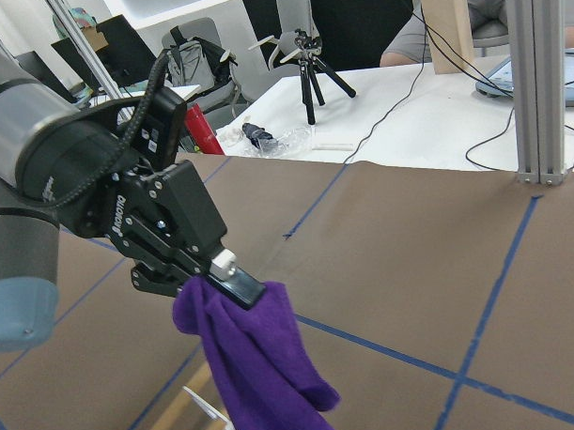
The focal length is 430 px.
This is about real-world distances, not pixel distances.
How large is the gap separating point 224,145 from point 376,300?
1.045 metres

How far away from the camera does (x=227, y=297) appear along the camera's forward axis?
0.301 metres

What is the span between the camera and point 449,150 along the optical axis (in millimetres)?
1056

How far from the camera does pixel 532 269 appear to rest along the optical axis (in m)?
0.602

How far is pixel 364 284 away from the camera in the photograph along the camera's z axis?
702 millimetres

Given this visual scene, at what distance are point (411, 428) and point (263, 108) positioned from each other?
1392mm

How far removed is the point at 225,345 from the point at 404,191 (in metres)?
0.621

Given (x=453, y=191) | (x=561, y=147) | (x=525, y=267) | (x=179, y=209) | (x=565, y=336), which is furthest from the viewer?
(x=453, y=191)

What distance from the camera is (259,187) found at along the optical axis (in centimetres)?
105.9

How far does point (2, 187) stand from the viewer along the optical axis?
1.151 ft

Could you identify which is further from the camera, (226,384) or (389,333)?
(389,333)

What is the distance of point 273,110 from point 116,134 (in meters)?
1.365

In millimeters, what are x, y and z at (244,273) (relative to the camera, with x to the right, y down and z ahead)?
(-30, 41, 305)

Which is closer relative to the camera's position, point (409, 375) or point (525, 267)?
point (409, 375)

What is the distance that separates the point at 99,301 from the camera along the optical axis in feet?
3.124

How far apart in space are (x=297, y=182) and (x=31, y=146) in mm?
742

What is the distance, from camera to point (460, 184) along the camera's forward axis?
31.14 inches

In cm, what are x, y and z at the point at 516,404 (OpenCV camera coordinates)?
(25.7, 21.2, 48.2)

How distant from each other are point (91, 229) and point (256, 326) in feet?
0.452

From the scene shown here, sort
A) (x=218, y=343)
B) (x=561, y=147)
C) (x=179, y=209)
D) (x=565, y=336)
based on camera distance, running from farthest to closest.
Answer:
(x=561, y=147) > (x=565, y=336) > (x=218, y=343) > (x=179, y=209)

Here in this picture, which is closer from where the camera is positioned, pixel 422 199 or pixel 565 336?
pixel 565 336

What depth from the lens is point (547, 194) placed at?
691 millimetres

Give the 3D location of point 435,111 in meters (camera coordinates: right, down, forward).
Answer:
(0.416, -0.291, 1.216)
